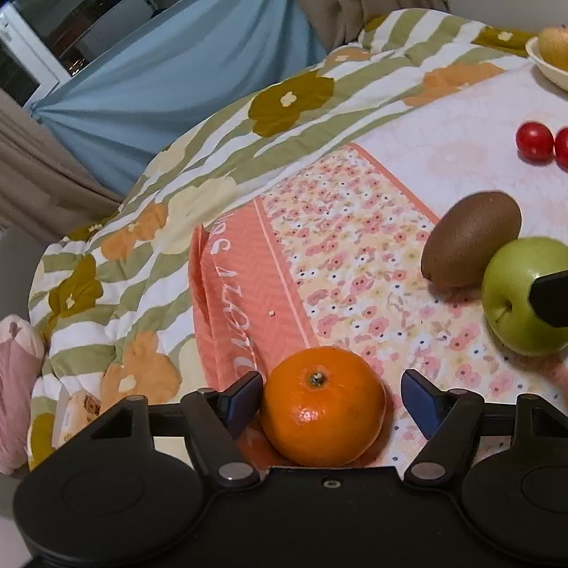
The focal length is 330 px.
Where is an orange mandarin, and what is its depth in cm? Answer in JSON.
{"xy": [323, 406], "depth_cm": 12.3}
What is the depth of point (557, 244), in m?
0.12
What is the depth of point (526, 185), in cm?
18.6
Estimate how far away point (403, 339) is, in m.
0.17
